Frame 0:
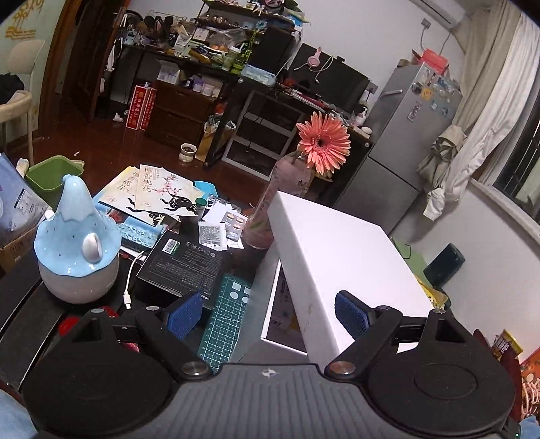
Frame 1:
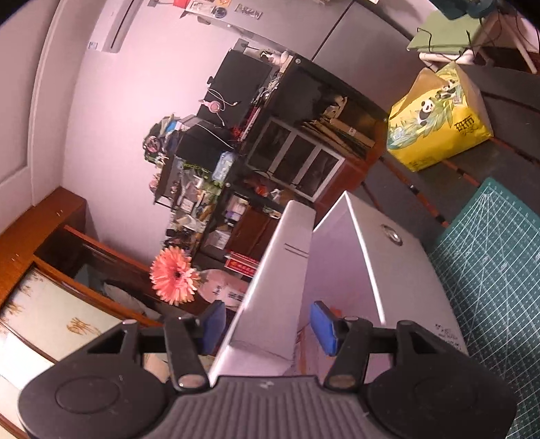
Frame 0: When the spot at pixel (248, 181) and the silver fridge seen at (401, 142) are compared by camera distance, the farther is the spot at pixel (248, 181).
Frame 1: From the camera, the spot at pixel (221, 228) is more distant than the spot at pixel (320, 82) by 0.42 m.
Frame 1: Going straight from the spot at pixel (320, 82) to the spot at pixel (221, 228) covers 1.41 m.
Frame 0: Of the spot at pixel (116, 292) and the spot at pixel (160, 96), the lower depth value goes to the spot at pixel (116, 292).
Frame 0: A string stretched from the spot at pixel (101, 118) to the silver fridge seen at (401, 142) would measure 2.43 m.
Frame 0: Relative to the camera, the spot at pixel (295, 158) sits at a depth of 0.39 m.
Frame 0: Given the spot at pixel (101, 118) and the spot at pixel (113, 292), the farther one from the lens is the spot at pixel (101, 118).
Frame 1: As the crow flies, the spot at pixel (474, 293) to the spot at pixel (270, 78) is 1.86 m.
